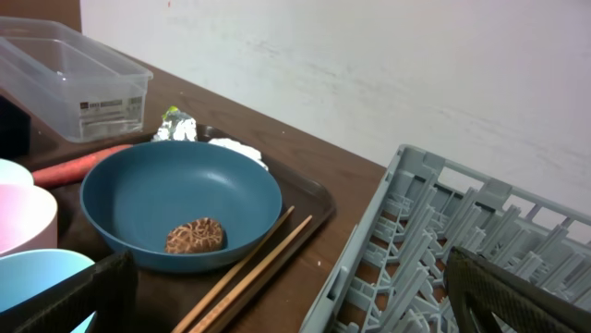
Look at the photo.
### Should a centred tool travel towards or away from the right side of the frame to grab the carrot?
Away from

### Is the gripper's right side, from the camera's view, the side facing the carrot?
No

